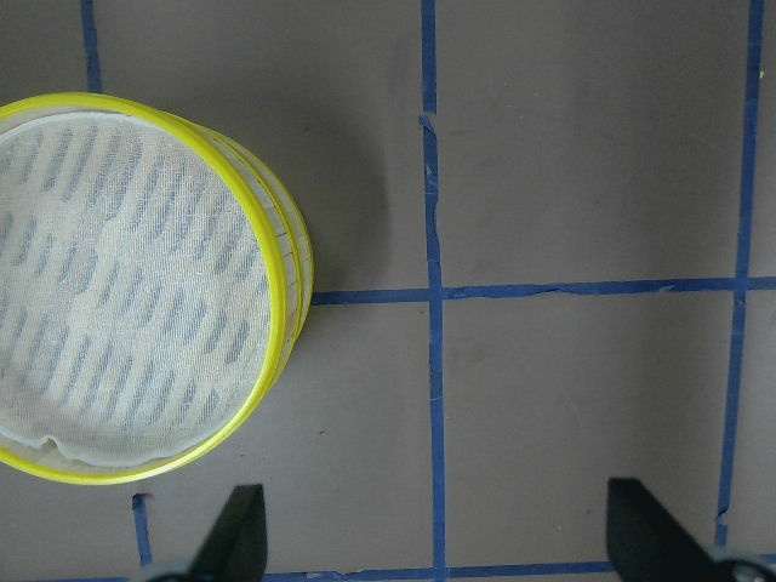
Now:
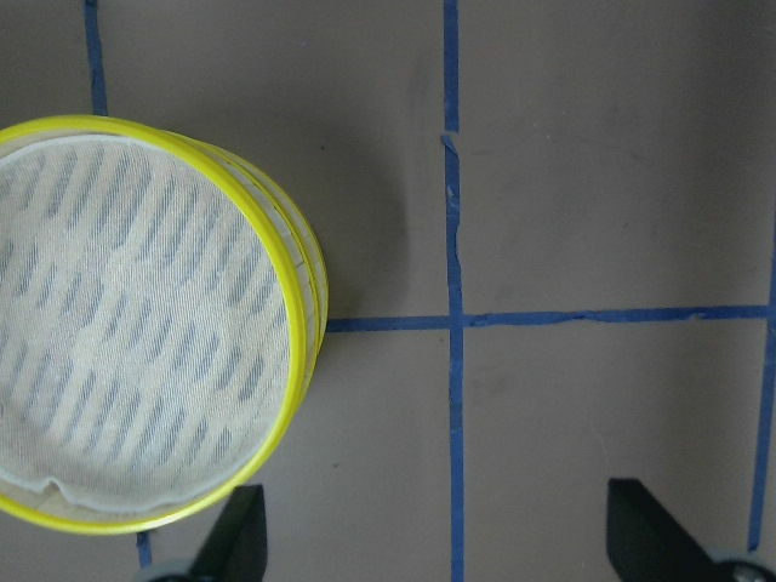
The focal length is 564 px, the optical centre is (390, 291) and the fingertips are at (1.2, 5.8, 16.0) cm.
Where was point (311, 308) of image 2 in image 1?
[293, 277]
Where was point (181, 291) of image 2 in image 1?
[170, 260]
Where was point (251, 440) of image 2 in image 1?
[236, 400]
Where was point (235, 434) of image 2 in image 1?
[222, 395]
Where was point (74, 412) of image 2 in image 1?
[70, 375]
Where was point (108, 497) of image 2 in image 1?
[102, 453]
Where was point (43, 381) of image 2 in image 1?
[41, 345]
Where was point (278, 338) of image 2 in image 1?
[261, 304]
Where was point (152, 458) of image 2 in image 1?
[144, 418]
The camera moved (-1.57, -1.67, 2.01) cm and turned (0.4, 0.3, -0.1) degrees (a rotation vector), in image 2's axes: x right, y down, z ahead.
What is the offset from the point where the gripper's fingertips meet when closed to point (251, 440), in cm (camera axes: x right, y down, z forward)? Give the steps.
In image 1: (236, 400)
Lens distortion: small
Corrected for the turn = (236, 400) rotated by (-0.4, -0.3, 0.1) degrees = (232, 404)
Disparity in y = 404 - 440 = -36 px
Pixels from centre = 404 - 291 = 113 px
Depth = (focal length × move down - pixels from centre × move ahead) / disparity = (564 × (-1.67) - 113 × 2.01) / (-36) = (-941.88 - 227.13) / (-36) = -1169.01 / (-36) = 32.5 cm
Right of the camera = (x - centre x) × depth / focal length = (251 - 390) × 32.5 / 564 = -8.0 cm
Down from the camera = (y - centre y) × depth / focal length = (440 - 291) × 32.5 / 564 = 8.6 cm
From the fingertips = (right, down, depth) - fingertips = (-8.0, 8.6, 32.5) - (1.2, 5.8, 16.0) = (-9.2, 2.8, 16.5) cm
Between the fingers? no
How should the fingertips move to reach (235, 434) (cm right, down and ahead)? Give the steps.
In image 1: (222, 395)
Lens distortion: small
Corrected for the turn = (222, 395) rotated by (-0.4, -0.3, 0.1) degrees = (218, 399)
Disparity in y = 399 - 434 = -35 px
Pixels from centre = 399 - 291 = 108 px
Depth = (focal length × move down - pixels from centre × move ahead) / disparity = (564 × (-1.67) - 108 × 2.01) / (-35) = (-941.88 - 217.08) / (-35) = -1158.96 / (-35) = 33.1 cm
Right of the camera = (x - centre x) × depth / focal length = (235 - 390) × 33.1 / 564 = -9.1 cm
Down from the camera = (y - centre y) × depth / focal length = (434 - 291) × 33.1 / 564 = 8.4 cm
From the fingertips = (right, down, depth) - fingertips = (-9.1, 8.4, 33.1) - (1.2, 5.8, 16.0) = (-10.3, 2.6, 17.1) cm
Between the fingers? no
